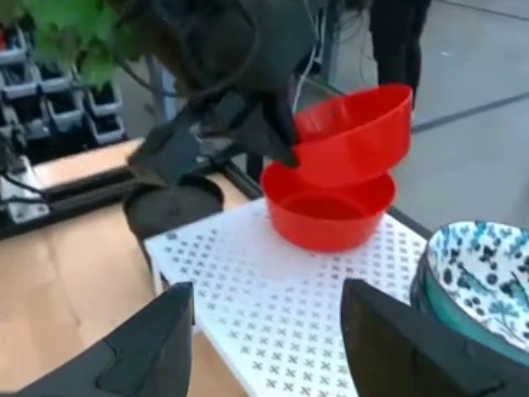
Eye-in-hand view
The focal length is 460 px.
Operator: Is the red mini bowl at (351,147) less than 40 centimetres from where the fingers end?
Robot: Yes.
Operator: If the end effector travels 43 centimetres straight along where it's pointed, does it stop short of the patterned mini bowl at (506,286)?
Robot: No.
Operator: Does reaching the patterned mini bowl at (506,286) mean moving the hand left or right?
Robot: I'd say right.
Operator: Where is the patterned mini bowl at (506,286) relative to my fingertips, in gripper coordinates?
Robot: Move 18.1 centimetres to the right, 9.3 centimetres down and 17.7 centimetres forward.
